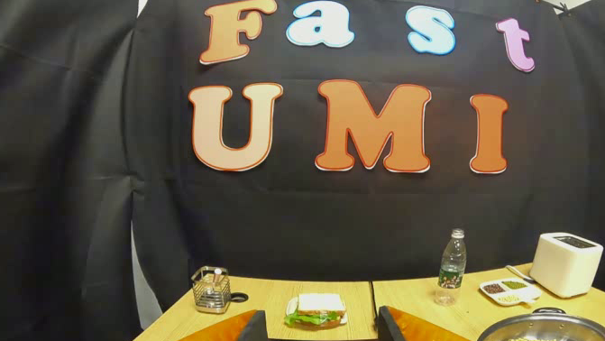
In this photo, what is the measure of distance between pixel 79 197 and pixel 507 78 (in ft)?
5.00

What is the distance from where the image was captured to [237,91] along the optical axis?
2.998 ft

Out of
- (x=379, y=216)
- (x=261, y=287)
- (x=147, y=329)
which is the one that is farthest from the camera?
(x=379, y=216)

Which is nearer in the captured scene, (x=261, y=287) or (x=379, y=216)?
(x=261, y=287)

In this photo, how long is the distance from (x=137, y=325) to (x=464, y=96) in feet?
4.88

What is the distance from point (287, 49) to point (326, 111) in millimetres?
283

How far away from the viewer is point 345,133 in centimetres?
89.9

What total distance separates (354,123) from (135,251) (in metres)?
0.92

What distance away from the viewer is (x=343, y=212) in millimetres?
920

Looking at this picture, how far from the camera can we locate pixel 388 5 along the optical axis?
0.86m

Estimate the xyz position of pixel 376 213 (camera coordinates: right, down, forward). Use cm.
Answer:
(24.1, 16.0, 91.2)

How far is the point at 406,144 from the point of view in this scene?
0.89 m

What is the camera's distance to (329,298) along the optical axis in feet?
2.11

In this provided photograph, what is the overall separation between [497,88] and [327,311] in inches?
39.16

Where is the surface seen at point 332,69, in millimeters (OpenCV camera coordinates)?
(94, -373, 888)

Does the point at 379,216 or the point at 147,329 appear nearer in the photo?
the point at 147,329

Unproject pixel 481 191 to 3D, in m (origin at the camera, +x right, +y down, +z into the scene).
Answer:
(0.624, 0.086, 0.866)

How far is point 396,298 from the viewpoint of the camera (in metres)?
0.69

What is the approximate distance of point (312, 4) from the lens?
876mm

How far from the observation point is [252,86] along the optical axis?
90.4 cm

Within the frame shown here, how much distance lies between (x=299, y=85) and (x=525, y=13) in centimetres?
111.1

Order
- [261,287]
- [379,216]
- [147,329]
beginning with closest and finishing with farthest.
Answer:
[147,329]
[261,287]
[379,216]
